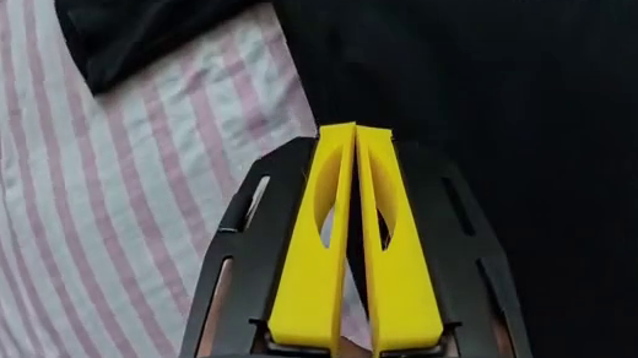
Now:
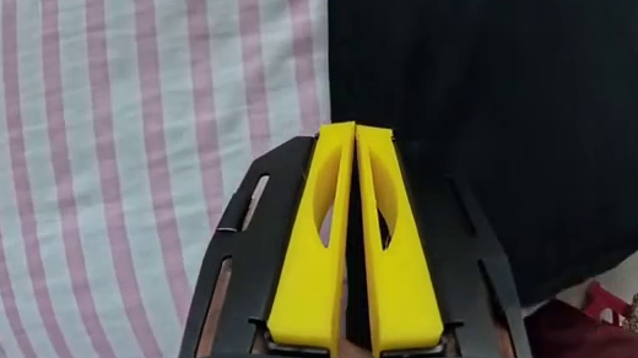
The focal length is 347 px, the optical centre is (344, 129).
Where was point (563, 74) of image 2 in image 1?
[611, 217]
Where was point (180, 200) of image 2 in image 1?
out of view
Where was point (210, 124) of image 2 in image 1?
out of view
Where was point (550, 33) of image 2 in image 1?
[591, 183]
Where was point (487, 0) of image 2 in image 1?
[515, 191]
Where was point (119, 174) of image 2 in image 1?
out of view
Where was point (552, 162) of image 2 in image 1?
[609, 307]
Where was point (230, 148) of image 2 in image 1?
out of view
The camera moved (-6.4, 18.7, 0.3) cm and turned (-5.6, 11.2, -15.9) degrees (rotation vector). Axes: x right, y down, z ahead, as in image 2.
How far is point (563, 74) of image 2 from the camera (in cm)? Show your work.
In image 1: (611, 217)
Lens distortion: too large to triangulate
Depth by eye: about 34.5 cm
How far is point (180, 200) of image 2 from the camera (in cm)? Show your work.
In image 1: out of view, so can't triangulate
Depth by eye: about 25.1 cm
